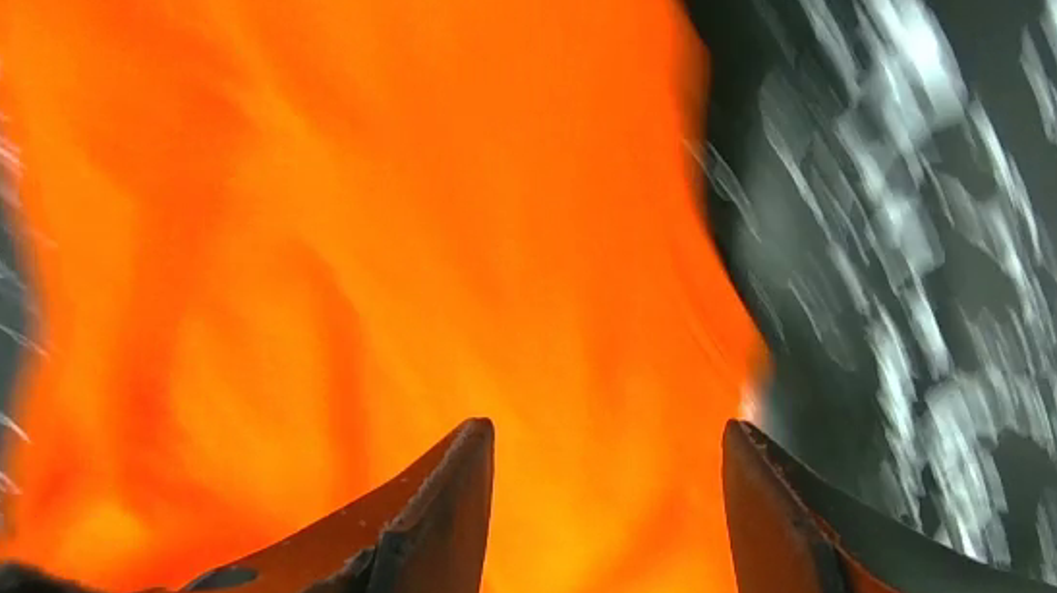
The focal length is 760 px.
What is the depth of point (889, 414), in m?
0.30
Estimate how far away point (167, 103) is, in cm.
26.5
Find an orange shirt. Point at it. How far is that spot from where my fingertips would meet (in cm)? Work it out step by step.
Where the fingertips would meet: pixel (605, 439), depth ≈ 14.9 cm
Orange shirt: pixel (350, 128), depth ≈ 26.5 cm
Forward = object depth - fingertip depth = 26.5 - 14.9 = 11.6 cm
Right of the fingertips ≈ -9.1 cm
Down from the fingertips ≈ -9.4 cm
Distance = sqrt(forward^2 + right^2 + down^2) = sqrt(11.6^2 + (-9.1)^2 + (-9.4)^2) = 17.5 cm
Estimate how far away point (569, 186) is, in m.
0.27
